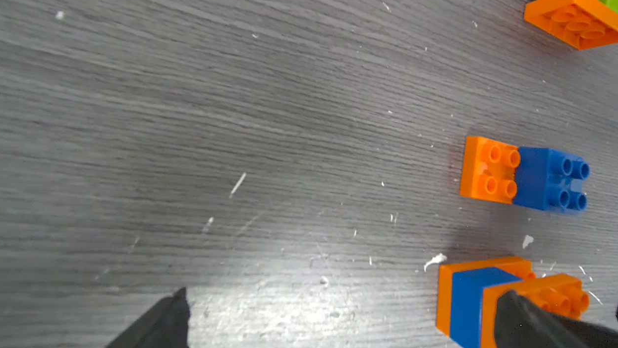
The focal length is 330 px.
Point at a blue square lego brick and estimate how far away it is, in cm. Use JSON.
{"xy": [551, 171], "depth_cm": 17.9}
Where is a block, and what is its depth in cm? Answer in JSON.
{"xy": [491, 159], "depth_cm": 18.1}
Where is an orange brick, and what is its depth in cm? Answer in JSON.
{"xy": [557, 293], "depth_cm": 16.1}
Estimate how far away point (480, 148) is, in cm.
18.2
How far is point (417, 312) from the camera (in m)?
0.173
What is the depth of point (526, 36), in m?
0.214
